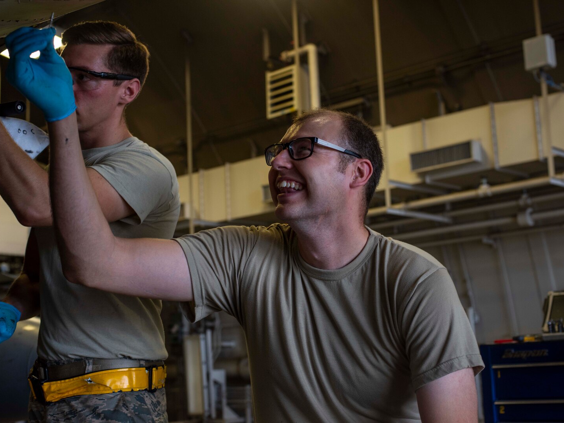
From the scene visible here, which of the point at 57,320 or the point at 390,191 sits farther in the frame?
the point at 390,191

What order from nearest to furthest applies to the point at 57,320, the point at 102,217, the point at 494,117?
the point at 102,217
the point at 57,320
the point at 494,117

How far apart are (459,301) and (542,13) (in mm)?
5494

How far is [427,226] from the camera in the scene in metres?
7.58

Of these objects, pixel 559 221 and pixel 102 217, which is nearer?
pixel 102 217

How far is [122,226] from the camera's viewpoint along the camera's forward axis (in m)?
1.66

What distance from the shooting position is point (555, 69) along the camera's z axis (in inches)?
244

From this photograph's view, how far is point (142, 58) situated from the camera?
1.82 meters

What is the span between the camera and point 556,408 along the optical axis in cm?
384

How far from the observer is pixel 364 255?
1.59 m

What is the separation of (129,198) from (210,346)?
626 cm

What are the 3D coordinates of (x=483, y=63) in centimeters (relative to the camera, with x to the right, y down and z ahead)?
(209, -154, 644)

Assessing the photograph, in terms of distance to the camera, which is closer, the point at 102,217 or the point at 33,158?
the point at 102,217

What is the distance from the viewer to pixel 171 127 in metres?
8.44

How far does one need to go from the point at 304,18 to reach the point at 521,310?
161 inches

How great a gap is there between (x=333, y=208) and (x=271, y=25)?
5.94 meters

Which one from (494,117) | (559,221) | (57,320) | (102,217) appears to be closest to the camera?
(102,217)

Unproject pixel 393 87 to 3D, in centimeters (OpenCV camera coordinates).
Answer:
(126, -141, 699)

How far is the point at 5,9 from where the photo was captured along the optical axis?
4.06 feet

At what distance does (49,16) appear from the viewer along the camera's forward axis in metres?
1.35

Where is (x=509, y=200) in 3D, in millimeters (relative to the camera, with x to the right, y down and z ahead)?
(2432, -115, 6605)

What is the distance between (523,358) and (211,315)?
204 inches

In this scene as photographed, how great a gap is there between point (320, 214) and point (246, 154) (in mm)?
6658
